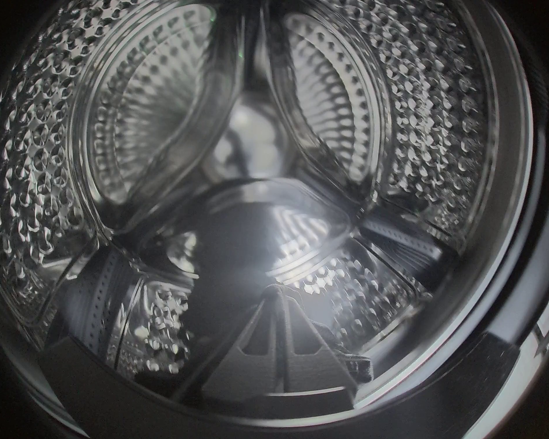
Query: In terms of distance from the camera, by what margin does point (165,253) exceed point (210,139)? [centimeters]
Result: The depth offset of point (165,253) relative to point (210,139) is 5.9 cm.
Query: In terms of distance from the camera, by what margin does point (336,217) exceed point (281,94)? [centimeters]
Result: The depth offset of point (336,217) relative to point (281,94) is 12.9 cm.
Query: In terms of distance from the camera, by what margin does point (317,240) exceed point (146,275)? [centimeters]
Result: The depth offset of point (317,240) relative to point (146,275) is 10.9 cm.
